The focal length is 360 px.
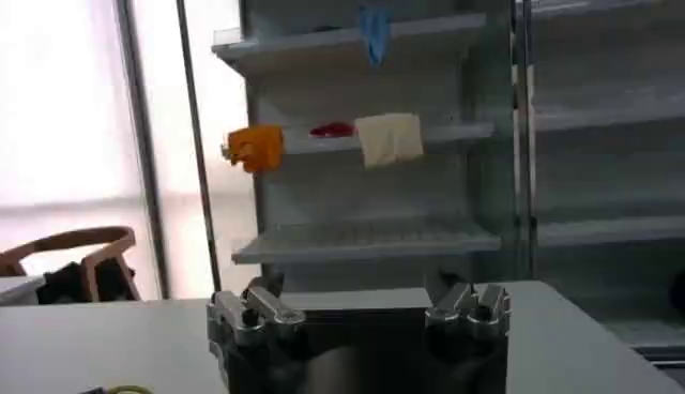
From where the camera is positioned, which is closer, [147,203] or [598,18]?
[598,18]

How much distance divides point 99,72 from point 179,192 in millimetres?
749

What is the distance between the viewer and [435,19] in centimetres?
109.1

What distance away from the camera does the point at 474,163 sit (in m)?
1.398

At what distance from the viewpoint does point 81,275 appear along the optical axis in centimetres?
143.9

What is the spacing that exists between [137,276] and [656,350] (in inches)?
90.10

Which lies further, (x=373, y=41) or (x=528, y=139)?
(x=373, y=41)

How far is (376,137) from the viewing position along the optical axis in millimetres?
1117

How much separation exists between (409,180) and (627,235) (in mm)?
757

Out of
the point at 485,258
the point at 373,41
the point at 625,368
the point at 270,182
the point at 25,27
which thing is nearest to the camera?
the point at 625,368

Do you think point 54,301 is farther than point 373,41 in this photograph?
Yes

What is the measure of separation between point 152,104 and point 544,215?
191.8cm

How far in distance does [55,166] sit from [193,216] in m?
0.850

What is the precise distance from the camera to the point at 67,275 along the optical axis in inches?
58.55

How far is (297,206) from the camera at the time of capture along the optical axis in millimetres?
1548

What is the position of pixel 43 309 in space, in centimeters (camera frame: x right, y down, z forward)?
(-60.2, 21.0, 69.6)

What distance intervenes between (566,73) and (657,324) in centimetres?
96.4

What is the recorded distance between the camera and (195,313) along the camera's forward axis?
61.3cm

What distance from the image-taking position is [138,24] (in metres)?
1.762

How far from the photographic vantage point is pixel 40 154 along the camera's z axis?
6.350ft

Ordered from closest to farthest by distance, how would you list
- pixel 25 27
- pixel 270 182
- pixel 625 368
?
1. pixel 625 368
2. pixel 270 182
3. pixel 25 27

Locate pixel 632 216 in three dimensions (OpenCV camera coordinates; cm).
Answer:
(111.6, 5.1, 137.1)

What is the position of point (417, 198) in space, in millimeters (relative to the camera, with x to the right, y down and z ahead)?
(300, -21, 1496)
